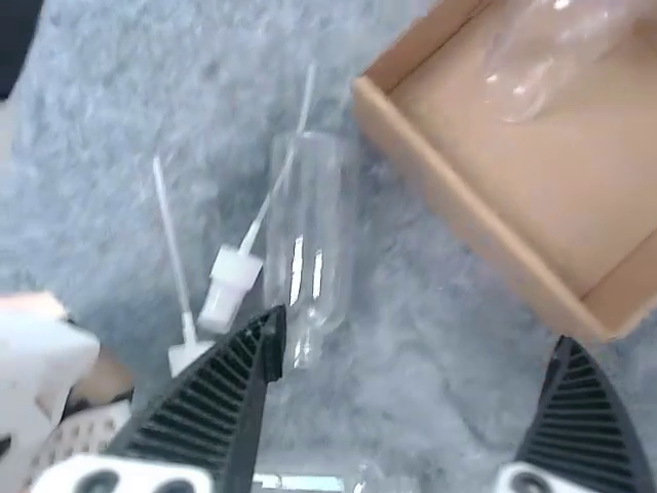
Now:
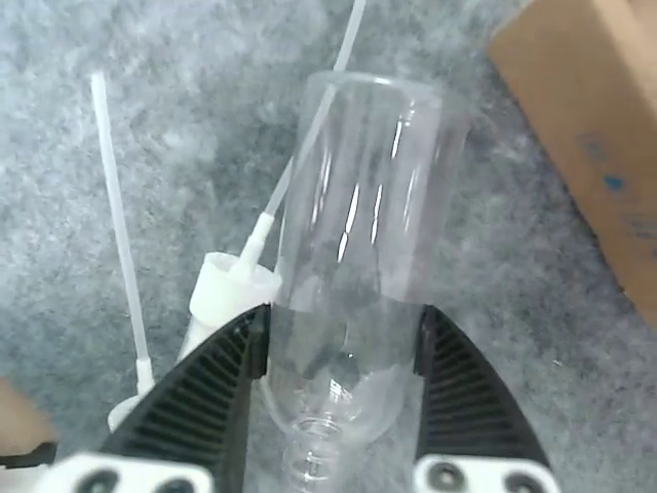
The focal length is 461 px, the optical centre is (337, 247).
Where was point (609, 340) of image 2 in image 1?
[461, 270]
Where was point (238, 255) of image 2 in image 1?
[236, 250]
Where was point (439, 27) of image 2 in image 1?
[331, 114]
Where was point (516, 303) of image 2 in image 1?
[401, 256]
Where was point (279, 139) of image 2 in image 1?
[253, 183]
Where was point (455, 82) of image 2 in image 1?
[344, 140]
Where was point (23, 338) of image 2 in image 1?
[113, 316]
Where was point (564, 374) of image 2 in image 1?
[438, 295]
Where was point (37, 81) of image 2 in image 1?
[118, 171]
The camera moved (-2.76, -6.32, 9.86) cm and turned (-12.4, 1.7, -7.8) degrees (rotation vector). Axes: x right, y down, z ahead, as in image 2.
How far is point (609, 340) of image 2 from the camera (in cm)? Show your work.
In image 1: (461, 270)
Lens distortion: small
Corrected for the turn = (461, 270) rotated by (12.4, -1.7, 7.8) degrees = (450, 186)
Parallax in x = 450 - 609 = -159 px
Pixels from centre = 450 - 337 = 113 px
Depth = (focal length × move right - pixels from centre × move ahead) / parallax = (461 × (-2.76) - 113 × 9.86) / (-159) = (-1272.36 - 1114.18) / (-159) = -2386.54 / (-159) = 15.0 cm
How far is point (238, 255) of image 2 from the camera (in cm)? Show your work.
In image 1: (236, 250)
Lens distortion: small
Corrected for the turn = (236, 250) rotated by (12.4, -1.7, 7.8) degrees = (226, 133)
Parallax in y = 133 - 255 = -122 px
Pixels from centre = 133 - 247 = -114 px
Depth = (focal length × move down - pixels from centre × move ahead) / parallax = (461 × (-6.32) - (-114) × 9.86) / (-122) = (-2913.52 - (-1124.04)) / (-122) = -1789.48 / (-122) = 14.7 cm
